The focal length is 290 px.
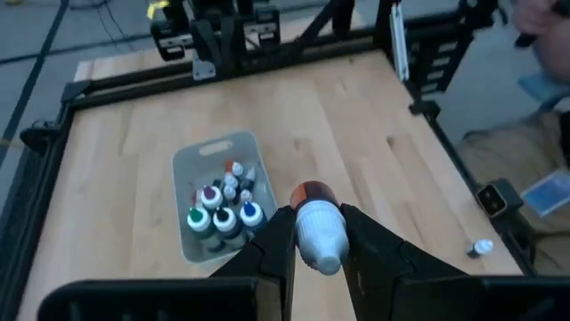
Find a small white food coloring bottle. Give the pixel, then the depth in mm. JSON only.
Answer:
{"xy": [313, 218], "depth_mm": 87}

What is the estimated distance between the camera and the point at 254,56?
685mm

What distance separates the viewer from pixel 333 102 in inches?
24.14

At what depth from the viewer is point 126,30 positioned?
7.835 feet

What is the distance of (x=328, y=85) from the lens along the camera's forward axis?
642 millimetres

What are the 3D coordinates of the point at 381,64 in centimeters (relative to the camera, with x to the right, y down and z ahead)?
(22.0, -23.1, 66.9)

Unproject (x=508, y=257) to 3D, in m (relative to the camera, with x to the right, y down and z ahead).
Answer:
(0.322, 0.136, 0.416)

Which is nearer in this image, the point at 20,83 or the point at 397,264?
the point at 397,264

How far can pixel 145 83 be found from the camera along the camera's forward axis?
0.68 meters

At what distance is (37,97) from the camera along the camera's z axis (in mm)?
1998

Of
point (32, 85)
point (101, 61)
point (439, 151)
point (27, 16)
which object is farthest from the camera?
point (27, 16)

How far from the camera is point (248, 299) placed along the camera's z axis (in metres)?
0.04

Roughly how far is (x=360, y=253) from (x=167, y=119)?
0.62 meters

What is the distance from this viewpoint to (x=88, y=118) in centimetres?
63.9

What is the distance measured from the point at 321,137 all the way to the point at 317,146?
2.3 cm

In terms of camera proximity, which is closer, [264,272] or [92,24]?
[264,272]

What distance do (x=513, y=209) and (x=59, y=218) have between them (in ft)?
2.42

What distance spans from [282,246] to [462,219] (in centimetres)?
47.5
